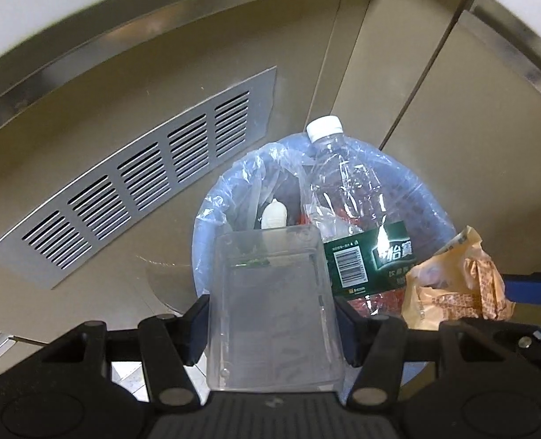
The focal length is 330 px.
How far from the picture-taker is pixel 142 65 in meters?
0.134

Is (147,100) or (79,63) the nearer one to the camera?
(79,63)

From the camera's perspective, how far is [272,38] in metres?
0.182

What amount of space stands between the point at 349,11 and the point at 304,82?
0.228 feet

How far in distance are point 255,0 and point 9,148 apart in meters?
0.137

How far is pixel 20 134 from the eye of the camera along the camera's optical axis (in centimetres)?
10.7

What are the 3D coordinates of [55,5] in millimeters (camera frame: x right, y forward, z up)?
(-61, 64, 61)

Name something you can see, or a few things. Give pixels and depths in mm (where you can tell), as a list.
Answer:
- small white bottle (273, 217): 272 mm
- crushed clear water bottle (349, 191)
- clear plastic container (273, 305)
- metal vent grille (136, 191): 202 mm
- lined waste basket (212, 224): 255 mm

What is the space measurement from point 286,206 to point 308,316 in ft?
0.564

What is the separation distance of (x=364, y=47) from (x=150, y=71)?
191 mm

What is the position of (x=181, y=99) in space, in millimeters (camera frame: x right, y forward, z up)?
(-50, 171, 67)

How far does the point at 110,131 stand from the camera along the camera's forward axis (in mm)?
150

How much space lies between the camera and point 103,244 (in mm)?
214

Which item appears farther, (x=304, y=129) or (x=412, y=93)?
(x=304, y=129)

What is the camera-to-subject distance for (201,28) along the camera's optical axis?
0.458ft

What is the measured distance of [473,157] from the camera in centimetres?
23.0

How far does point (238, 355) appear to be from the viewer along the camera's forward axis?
0.118m

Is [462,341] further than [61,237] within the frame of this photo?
No
